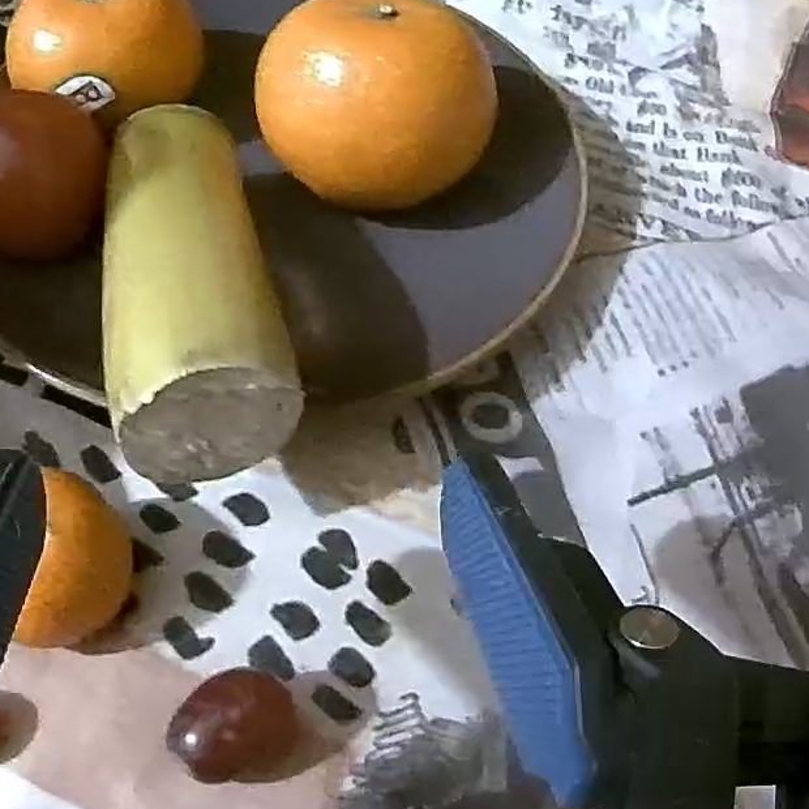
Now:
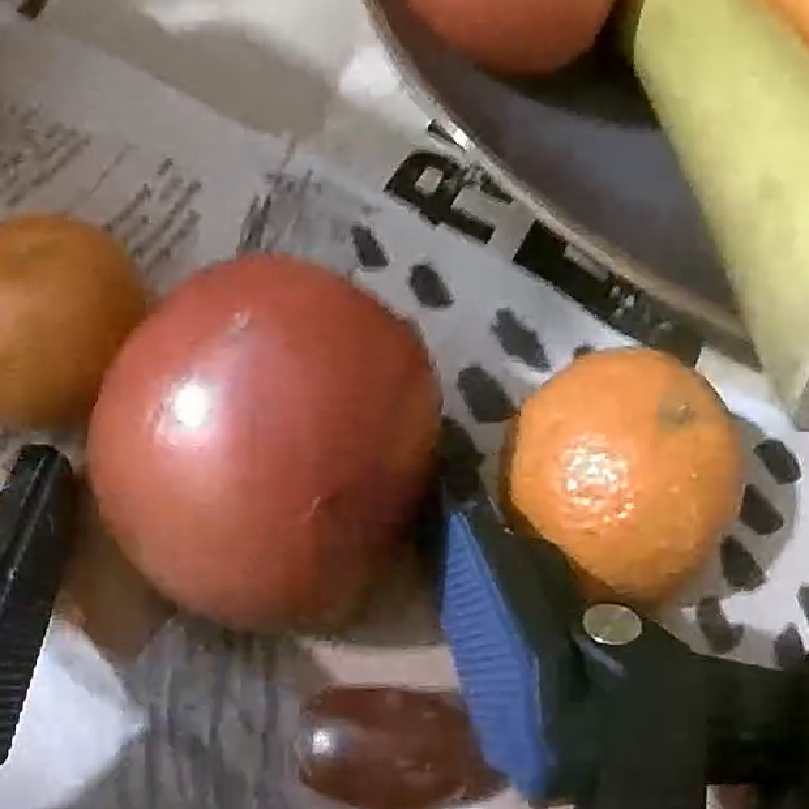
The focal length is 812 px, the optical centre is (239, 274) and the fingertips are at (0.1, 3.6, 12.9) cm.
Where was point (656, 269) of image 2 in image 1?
[95, 383]
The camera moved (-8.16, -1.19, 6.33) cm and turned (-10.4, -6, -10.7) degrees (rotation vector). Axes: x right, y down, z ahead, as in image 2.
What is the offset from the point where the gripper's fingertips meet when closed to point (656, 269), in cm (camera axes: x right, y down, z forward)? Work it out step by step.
In image 1: (95, 383)
Lens distortion: too large to triangulate
Estimated depth: about 11.9 cm
Right of the camera: about 6.8 cm
Down from the camera: about -0.1 cm
Offset = (right, down, depth) - fingertips = (6.8, -0.1, 11.9) - (0.1, 3.6, 12.9) = (6.7, -3.7, -1.0) cm
Is that point where the fingertips would close? no
